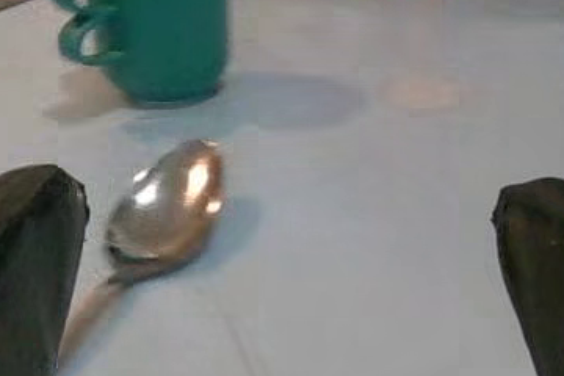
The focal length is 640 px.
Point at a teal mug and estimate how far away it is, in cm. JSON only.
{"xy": [166, 19], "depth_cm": 32.6}
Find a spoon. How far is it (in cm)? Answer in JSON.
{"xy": [162, 223], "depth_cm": 22.7}
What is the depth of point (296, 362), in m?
0.19
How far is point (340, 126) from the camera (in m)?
0.33
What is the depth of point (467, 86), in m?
0.38
